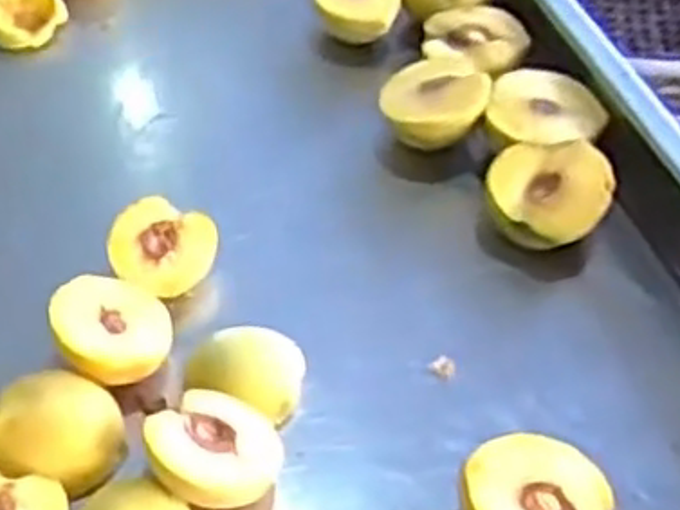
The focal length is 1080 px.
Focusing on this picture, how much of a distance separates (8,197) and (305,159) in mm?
193

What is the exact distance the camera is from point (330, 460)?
55.7 cm

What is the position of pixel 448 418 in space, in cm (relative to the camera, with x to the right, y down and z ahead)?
(5.5, 8.5, 58.1)

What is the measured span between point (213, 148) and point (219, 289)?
118 millimetres

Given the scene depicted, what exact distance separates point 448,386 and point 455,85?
0.20 meters

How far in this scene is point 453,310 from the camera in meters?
0.63

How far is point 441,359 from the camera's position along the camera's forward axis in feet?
1.95

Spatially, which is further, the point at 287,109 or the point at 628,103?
the point at 287,109

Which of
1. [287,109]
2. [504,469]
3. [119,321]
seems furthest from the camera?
[287,109]

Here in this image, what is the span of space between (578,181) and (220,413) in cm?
24.8

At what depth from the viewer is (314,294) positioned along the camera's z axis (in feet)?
2.09

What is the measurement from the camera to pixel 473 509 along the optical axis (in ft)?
1.64

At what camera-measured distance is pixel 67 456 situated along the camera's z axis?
1.689 feet

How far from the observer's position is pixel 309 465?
555 millimetres

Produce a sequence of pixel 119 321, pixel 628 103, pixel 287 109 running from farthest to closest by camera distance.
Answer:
pixel 287 109 → pixel 628 103 → pixel 119 321

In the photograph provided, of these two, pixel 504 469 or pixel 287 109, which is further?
pixel 287 109

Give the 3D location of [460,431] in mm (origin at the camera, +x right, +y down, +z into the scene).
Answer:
(60, 90, 574)

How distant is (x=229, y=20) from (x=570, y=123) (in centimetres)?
27.0

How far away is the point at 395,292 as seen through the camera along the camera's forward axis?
640 millimetres

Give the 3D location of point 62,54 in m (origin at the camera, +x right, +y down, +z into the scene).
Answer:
(-0.200, -0.146, 0.764)

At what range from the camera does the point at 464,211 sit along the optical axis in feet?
2.21

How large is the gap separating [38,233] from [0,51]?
0.19 m

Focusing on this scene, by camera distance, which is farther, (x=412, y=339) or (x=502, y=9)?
(x=502, y=9)
